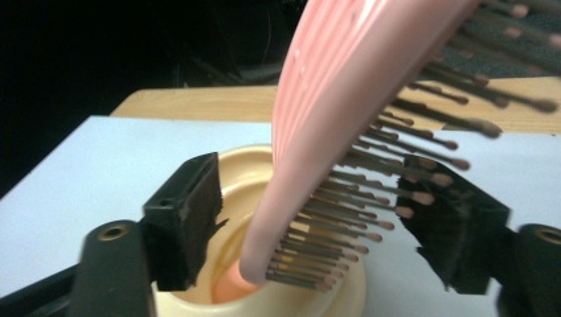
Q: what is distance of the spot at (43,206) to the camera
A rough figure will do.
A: 36 centimeters
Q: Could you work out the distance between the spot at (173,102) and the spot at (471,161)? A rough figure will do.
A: 42 centimeters
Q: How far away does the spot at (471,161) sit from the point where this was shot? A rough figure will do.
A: 22 centimeters
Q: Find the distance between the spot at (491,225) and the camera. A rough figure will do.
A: 7 centimeters
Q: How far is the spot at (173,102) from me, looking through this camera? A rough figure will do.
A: 47 centimeters
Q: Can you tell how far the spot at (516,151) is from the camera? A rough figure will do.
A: 21 centimeters
